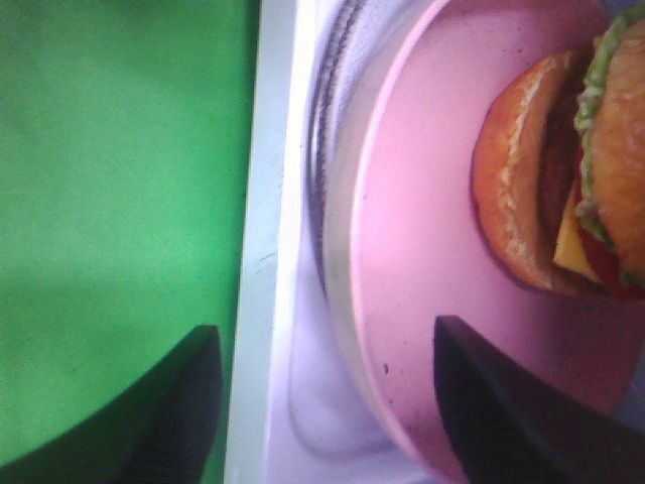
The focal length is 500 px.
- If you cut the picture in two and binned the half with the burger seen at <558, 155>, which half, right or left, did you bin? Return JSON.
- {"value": "right"}
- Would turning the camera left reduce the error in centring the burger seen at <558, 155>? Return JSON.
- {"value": "no"}
